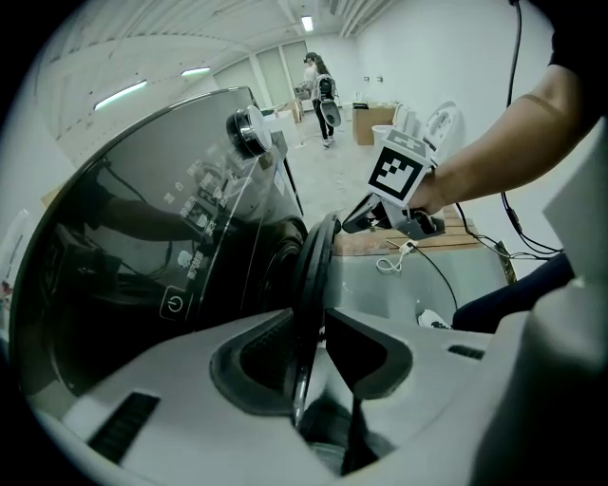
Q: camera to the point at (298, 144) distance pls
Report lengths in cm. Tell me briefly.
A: The point at (298, 144) sits 253.4 centimetres from the camera.
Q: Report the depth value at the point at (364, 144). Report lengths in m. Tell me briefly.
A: The camera sees the point at (364, 144) at a depth of 2.149 metres.
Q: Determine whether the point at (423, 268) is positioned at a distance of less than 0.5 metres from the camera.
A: no
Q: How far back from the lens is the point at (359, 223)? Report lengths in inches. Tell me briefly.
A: The point at (359, 223) sits 9.5 inches from the camera.
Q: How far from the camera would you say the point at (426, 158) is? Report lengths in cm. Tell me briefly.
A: The camera is separated from the point at (426, 158) by 12.0 centimetres.
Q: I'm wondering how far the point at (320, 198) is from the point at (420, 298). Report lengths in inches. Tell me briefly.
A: The real-world distance between the point at (420, 298) and the point at (320, 198) is approximately 52.0 inches.
